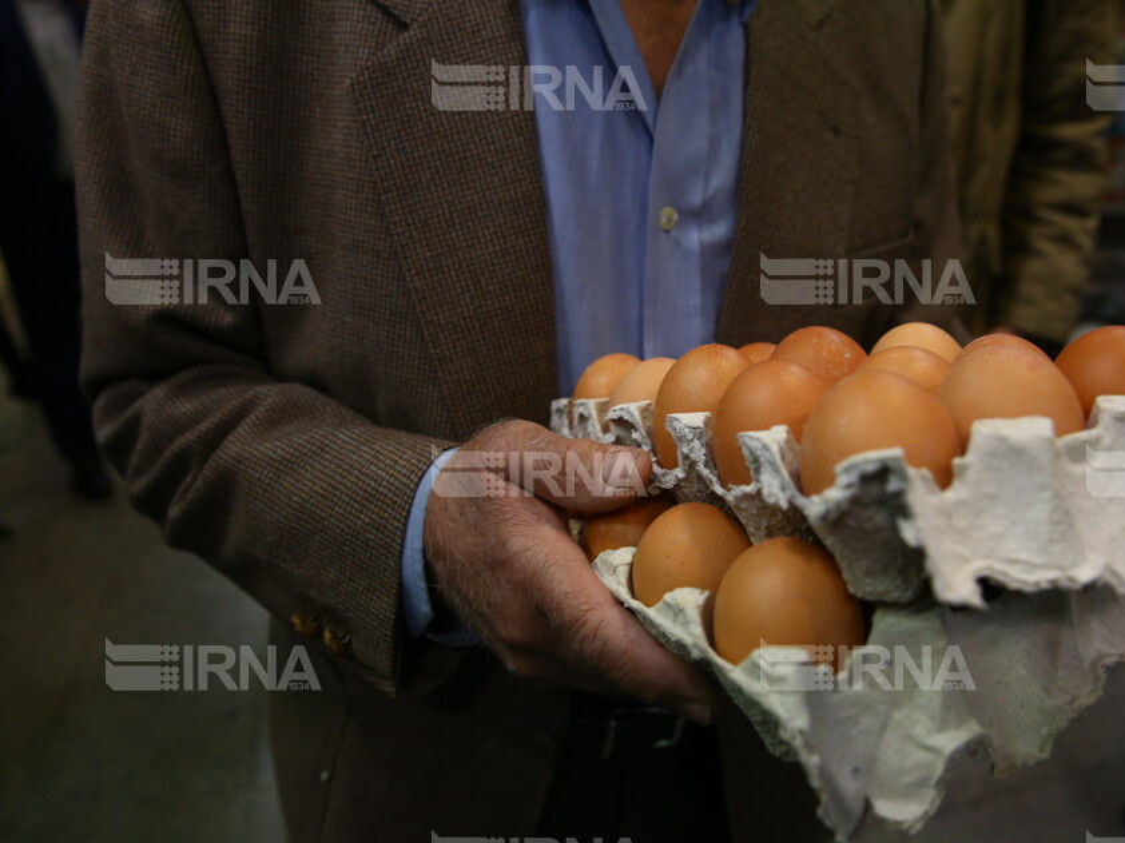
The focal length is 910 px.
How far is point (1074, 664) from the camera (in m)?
0.288
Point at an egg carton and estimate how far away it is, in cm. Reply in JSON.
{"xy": [919, 687], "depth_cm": 27.8}
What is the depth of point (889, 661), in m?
0.276
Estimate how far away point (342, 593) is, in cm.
37.8
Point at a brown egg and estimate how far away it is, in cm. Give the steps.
Position in the image: (877, 428)
Edge pixels: (802, 434), (951, 421)
Size in the image = √((951 - 802)² + (434 - 421)²) = 150 px
Real size ≈ 4.3 cm
Distance = focal length × real size / size in the image = 910 × 4.3 / 150 = 26.1 cm
